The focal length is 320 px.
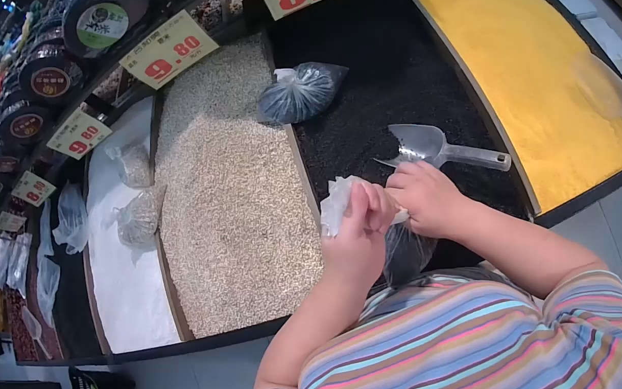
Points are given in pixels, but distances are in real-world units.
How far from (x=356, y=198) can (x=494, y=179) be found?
1.248 ft

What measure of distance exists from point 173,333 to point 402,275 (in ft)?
1.850

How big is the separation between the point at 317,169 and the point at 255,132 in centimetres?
17.6

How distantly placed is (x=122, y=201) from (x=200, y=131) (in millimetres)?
315

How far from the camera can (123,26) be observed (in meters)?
0.510

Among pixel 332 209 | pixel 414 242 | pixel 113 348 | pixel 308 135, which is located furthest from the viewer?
pixel 113 348

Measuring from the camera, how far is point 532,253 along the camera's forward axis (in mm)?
309

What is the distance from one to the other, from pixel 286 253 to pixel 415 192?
1.085ft

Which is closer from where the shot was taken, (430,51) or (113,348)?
(430,51)

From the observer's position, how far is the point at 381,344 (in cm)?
27.4

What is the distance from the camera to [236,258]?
64.0 centimetres

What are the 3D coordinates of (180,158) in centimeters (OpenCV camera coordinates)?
(-31.7, -8.3, 70.8)

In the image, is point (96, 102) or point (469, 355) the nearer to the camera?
point (469, 355)

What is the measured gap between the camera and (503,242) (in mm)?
325

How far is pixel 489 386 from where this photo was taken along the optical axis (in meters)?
0.163

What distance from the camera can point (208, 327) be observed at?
2.089 ft

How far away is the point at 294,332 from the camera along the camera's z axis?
33.6cm

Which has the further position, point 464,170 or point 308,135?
point 308,135

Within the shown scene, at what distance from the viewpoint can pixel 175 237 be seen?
68.5cm

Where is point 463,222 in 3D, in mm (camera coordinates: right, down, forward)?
(183, 35, 346)

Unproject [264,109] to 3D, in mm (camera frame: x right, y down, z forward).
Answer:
(-99, -174, 636)

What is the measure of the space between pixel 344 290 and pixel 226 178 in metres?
0.455

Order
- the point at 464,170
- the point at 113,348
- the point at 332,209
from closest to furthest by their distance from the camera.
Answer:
1. the point at 332,209
2. the point at 464,170
3. the point at 113,348
